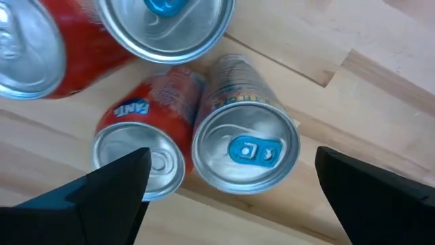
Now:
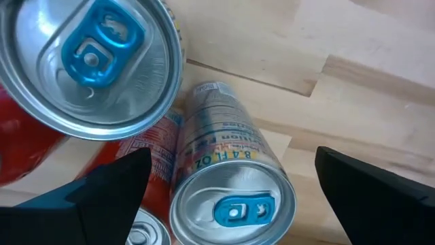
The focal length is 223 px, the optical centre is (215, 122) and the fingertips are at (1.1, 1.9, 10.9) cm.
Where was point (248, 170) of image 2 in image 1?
[264, 115]
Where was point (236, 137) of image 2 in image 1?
[258, 90]
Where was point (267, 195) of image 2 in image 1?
[276, 141]
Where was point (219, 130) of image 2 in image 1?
[244, 83]
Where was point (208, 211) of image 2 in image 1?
[224, 145]
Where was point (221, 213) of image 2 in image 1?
[235, 149]
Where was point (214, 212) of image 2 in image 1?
[229, 147]
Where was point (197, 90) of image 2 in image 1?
[224, 59]
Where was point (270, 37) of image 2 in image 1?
[299, 22]
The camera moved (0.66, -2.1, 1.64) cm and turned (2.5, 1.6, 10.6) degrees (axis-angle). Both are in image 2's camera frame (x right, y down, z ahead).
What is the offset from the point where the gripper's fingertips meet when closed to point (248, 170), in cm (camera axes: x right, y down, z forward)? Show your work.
Same point in image 1: (264, 115)
Lens distortion: small
Without the rotation = (264, 115) rotated by (-2.5, -1.6, -10.6) degrees = (256, 116)
Parallax in y = 116 − 170 = -54 px
Pixels from centre = 116 − 122 = -6 px
Depth = (focal length × move down − pixels from centre × move ahead) / parallax = (223 × (-2.1) − (-6) × 1.64) / (-54) = (-468.3 − (-9.84)) / (-54) = -458.46 / (-54) = 8.5 cm
Right of the camera = (x − centre x) × depth / focal length = (248 − 215) × 8.5 / 223 = 1.3 cm
Down from the camera = (y − centre y) × depth / focal length = (170 − 122) × 8.5 / 223 = 1.8 cm
From the fingertips = (right, down, depth) − fingertips = (1.3, 1.8, 8.5) − (1.1, 1.9, 10.9) = (0.2, -0.1, -2.4) cm
If I closed now, would that point be between the fingertips? yes
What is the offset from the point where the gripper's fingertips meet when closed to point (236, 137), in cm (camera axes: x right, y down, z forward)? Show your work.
Same point in image 1: (258, 90)
Lens distortion: small
Without the rotation = (258, 90) rotated by (-2.5, -1.6, -10.6) degrees = (246, 93)
Parallax in y = 93 − 137 = -44 px
Pixels from centre = 93 − 122 = -29 px
Depth = (focal length × move down − pixels from centre × move ahead) / parallax = (223 × (-2.1) − (-29) × 1.64) / (-44) = (-468.3 − (-47.56)) / (-44) = -420.74 / (-44) = 9.6 cm
Right of the camera = (x − centre x) × depth / focal length = (236 − 215) × 9.6 / 223 = 0.9 cm
Down from the camera = (y − centre y) × depth / focal length = (137 − 122) × 9.6 / 223 = 0.6 cm
From the fingertips = (right, down, depth) − fingertips = (0.9, 0.6, 9.6) − (1.1, 1.9, 10.9) = (-0.2, -1.3, -1.3) cm
If I closed now, would that point be between the fingertips? maybe
